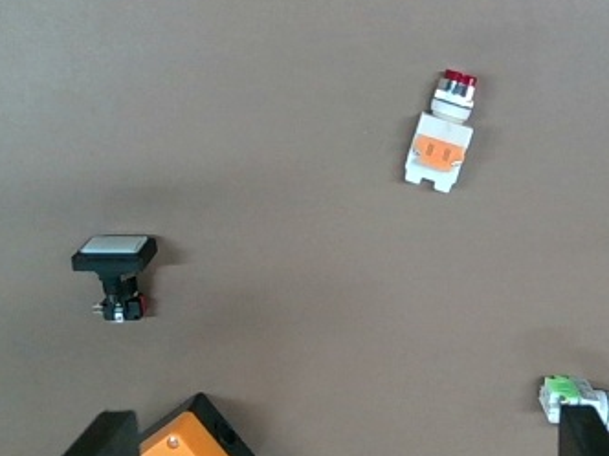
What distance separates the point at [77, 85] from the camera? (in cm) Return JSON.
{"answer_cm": 52.5}
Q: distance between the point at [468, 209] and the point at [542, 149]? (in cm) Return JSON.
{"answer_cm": 6.8}
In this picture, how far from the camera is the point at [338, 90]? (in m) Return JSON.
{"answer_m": 0.500}
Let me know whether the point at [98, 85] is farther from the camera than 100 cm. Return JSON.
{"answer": false}
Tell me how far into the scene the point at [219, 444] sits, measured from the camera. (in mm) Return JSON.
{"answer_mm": 540}
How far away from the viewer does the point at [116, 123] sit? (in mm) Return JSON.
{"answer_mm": 528}
